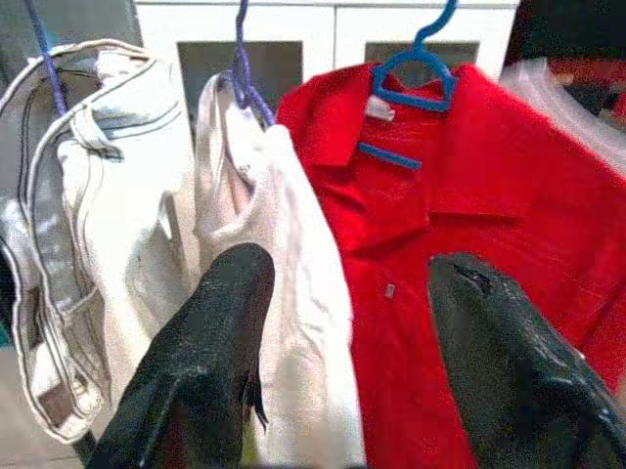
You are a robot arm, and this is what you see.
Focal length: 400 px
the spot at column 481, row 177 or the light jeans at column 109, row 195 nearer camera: The light jeans at column 109, row 195
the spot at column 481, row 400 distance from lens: 7 cm
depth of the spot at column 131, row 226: 24 cm
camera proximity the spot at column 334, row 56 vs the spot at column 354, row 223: The spot at column 354, row 223
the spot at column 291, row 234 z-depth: 27 cm
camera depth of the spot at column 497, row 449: 7 cm
